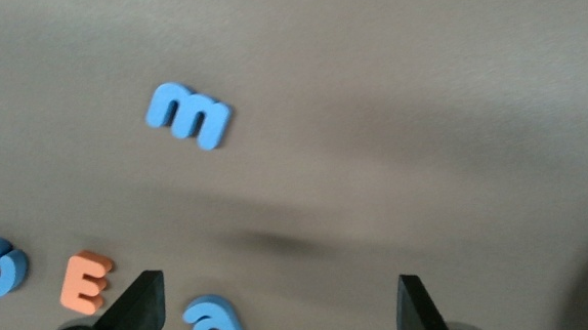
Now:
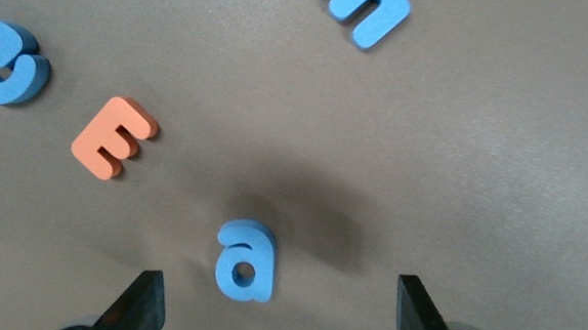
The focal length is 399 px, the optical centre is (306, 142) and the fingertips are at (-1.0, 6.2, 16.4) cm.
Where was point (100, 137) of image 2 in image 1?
[76, 287]
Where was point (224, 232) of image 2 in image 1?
[187, 313]
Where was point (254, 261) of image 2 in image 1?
[216, 325]
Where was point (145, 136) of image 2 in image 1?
[104, 273]
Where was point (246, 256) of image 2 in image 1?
[211, 324]
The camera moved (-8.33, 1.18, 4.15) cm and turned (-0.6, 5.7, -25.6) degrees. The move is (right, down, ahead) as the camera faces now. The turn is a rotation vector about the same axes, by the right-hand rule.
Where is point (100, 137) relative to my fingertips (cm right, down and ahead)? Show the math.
Same point in image 1: (76, 287)
Lens distortion: small
Corrected for the turn = (76, 287) rotated by (0.6, -5.7, 25.6) degrees = (-22, 162)
Disparity in x = -22 - 100 = -122 px
Pixels from centre = -22 - 306 = -328 px
Depth = (focal length · move right - pixels from centre · move ahead) / disparity = (399 · (-8.33) - (-328) · 4.15) / (-122) = (-3323.67 - (-1361.2)) / (-122) = -1962.47 / (-122) = 16.1 cm
Right of the camera = (x - centre x) · depth / focal length = (100 - 306) · 16.1 / 399 = -8.3 cm
Down from the camera = (y - centre y) · depth / focal length = (137 - 142) · 16.1 / 399 = -0.2 cm
Offset = (right, down, depth) - fingertips = (-8.3, -0.2, 16.1) - (-1.0, 6.2, 16.4) = (-7.3, -6.4, -0.3) cm
Would the fingertips close on that exact spot? no
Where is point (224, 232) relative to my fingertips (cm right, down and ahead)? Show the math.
Same point in image 1: (187, 313)
Lens distortion: small
Corrected for the turn = (187, 313) rotated by (0.6, -5.7, 25.6) degrees = (79, 236)
Disparity in x = 79 - 224 = -145 px
Pixels from centre = 79 - 306 = -227 px
Depth = (focal length · move right - pixels from centre · move ahead) / disparity = (399 · (-8.33) - (-227) · 4.15) / (-145) = (-3323.67 - (-942.05)) / (-145) = -2381.62 / (-145) = 16.4 cm
Right of the camera = (x - centre x) · depth / focal length = (224 - 306) · 16.4 / 399 = -3.4 cm
Down from the camera = (y - centre y) · depth / focal length = (232 - 142) · 16.4 / 399 = 3.7 cm
Offset = (right, down, depth) - fingertips = (-3.4, 3.7, 16.4) - (-1.0, 6.2, 16.4) = (-2.4, -2.5, 0.0) cm
Would the fingertips close on that exact spot? no
